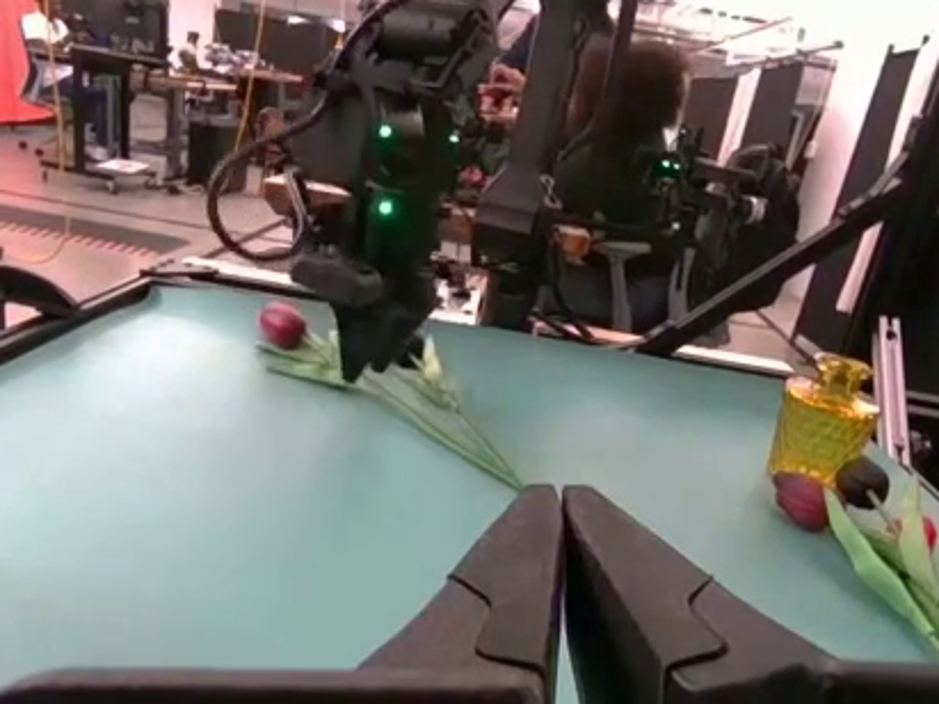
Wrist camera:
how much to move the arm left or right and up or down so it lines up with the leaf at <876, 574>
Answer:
Right 22 cm, down 20 cm
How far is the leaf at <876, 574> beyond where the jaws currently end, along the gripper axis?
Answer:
29 cm
